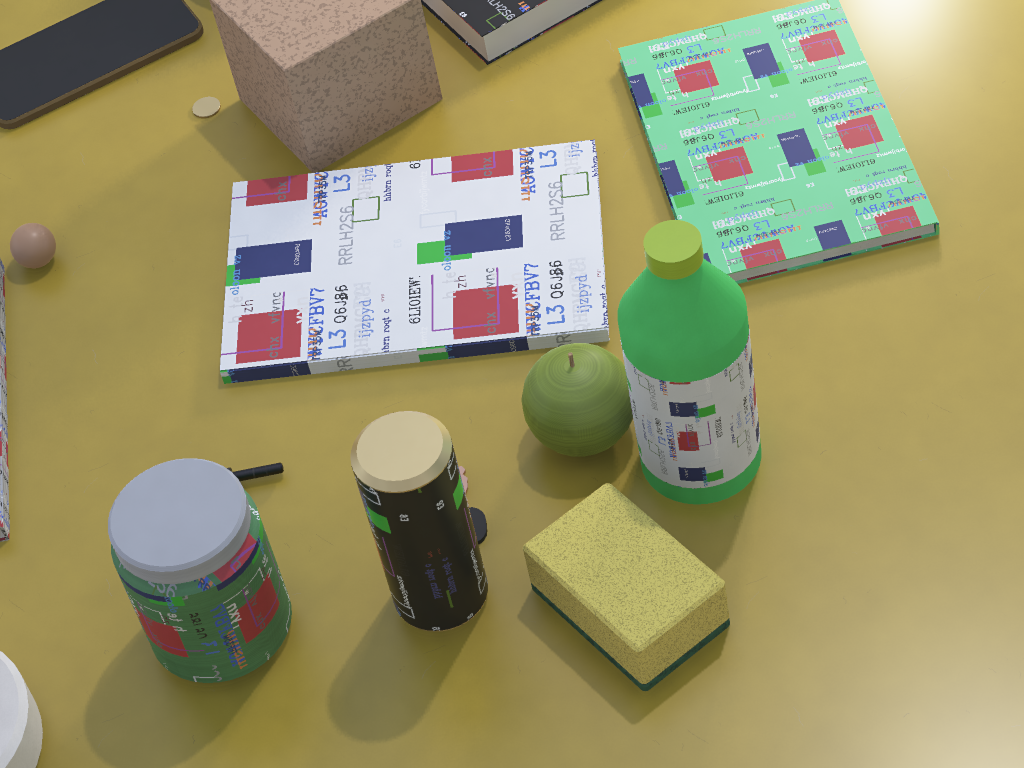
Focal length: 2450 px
| closer to camera (the book @ <414, 263> vs the can @ <420, 520>) | the can |
| farther one between the spot at pixel <130, 512> and the coin @ <206, 107> | the coin @ <206, 107> |
| estimated depth of the bottle @ <689, 371> | 1.3 m |
| measured depth of the spot at pixel <709, 454> | 1.3 m |
